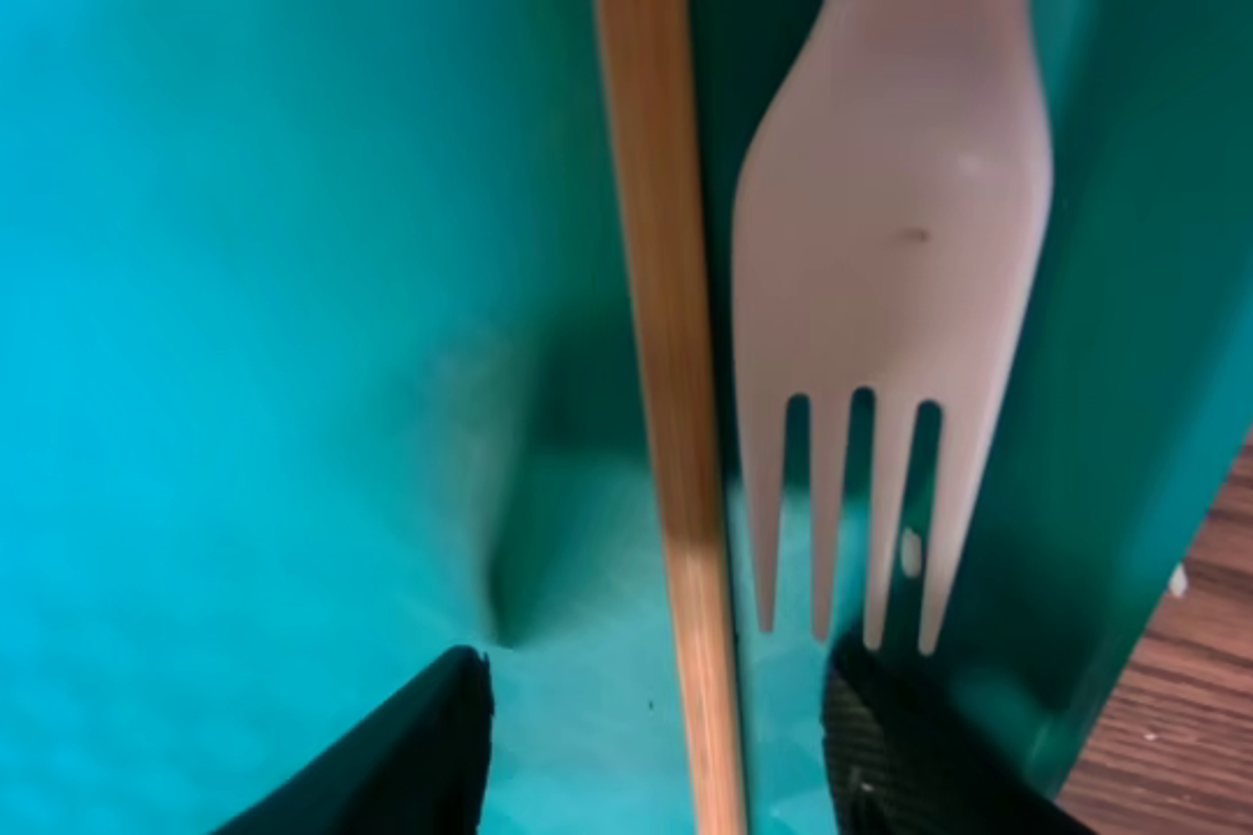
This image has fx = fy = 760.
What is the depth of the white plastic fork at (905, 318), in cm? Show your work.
Physical size ≈ 2.5 cm
Endpoints: (732, 297), (1020, 333)
Apparent size = sqrt((1020 - 732)^2 + (333 - 297)^2) = 290 px
Distance = focal length * physical size / apparent size = 760 * 2.5 / 290 = 6.6 cm
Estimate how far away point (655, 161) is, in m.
0.07
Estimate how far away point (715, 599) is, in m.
0.09
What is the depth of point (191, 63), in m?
0.07
